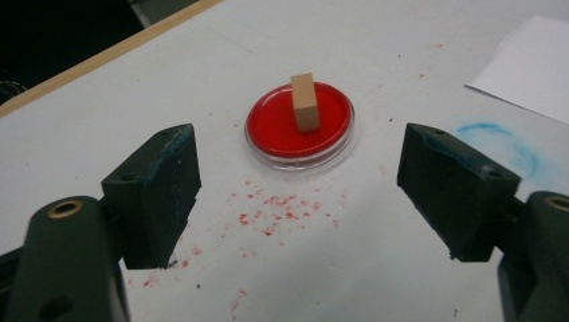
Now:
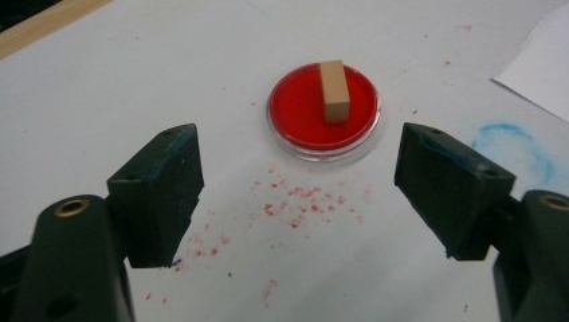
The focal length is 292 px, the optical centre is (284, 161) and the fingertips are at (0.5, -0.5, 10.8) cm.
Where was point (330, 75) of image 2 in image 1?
[299, 86]
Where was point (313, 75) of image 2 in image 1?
[287, 93]
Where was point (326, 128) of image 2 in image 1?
[300, 136]
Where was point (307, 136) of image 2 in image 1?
[283, 146]
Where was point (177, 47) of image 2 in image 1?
[172, 84]
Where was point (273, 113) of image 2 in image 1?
[250, 129]
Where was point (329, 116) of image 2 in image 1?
[300, 123]
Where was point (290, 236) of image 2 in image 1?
[263, 244]
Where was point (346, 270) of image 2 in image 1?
[321, 277]
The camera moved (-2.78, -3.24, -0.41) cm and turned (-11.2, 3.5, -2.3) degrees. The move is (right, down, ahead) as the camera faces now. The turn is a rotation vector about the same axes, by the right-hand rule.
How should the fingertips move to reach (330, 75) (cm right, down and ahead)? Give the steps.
In image 1: (299, 86)
Lens distortion: small
Without the rotation = (299, 86) rotated by (11.2, -3.5, 2.3) degrees = (286, 22)
Disparity in y = 22 − 75 = -53 px
Pixels from centre = 22 − 161 = -139 px
Depth = (focal length × move down − pixels from centre × move ahead) / disparity = (292 × (-3.24) − (-139) × (-0.41)) / (-53) = (-946.08 − 56.99) / (-53) = -1003.07 / (-53) = 18.9 cm
Right of the camera = (x − centre x) × depth / focal length = (330 − 284) × 18.9 / 292 = 3.0 cm
Down from the camera = (y − centre y) × depth / focal length = (75 − 161) × 18.9 / 292 = -5.6 cm
From the fingertips = (right, down, depth) − fingertips = (3.0, -5.6, 18.9) − (0.5, -0.5, 10.8) = (2.5, -5.1, 8.1) cm
Would the fingertips close on that exact spot? no
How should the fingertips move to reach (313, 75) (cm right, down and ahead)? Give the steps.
In image 1: (287, 93)
Lens distortion: small
Without the rotation = (287, 93) rotated by (11.2, -3.5, 2.3) degrees = (273, 29)
Disparity in y = 29 − 75 = -46 px
Pixels from centre = 29 − 161 = -132 px
Depth = (focal length × move down − pixels from centre × move ahead) / disparity = (292 × (-3.24) − (-132) × (-0.41)) / (-46) = (-946.08 − 54.12) / (-46) = -1000.2 / (-46) = 21.7 cm
Right of the camera = (x − centre x) × depth / focal length = (313 − 284) × 21.7 / 292 = 2.2 cm
Down from the camera = (y − centre y) × depth / focal length = (75 − 161) × 21.7 / 292 = -6.4 cm
From the fingertips = (right, down, depth) − fingertips = (2.2, -6.4, 21.7) − (0.5, -0.5, 10.8) = (1.7, -5.9, 10.9) cm
Would the fingertips close on that exact spot? no
